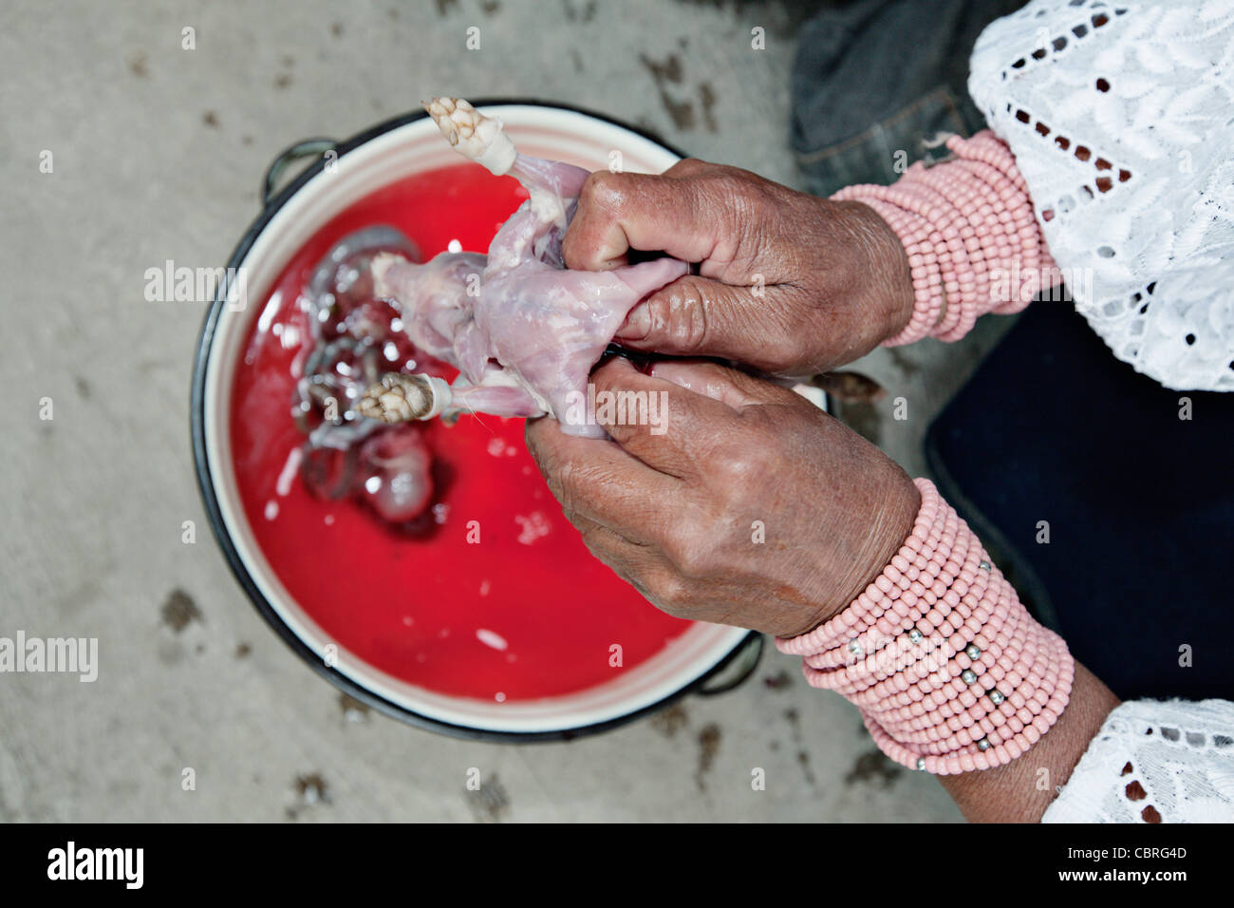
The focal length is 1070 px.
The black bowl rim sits 39.2 centimetres from the camera.
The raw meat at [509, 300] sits 34.2 centimetres from the camera.
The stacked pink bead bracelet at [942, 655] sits 32.1 centimetres from the camera.
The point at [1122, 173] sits 32.5 centimetres from the camera.
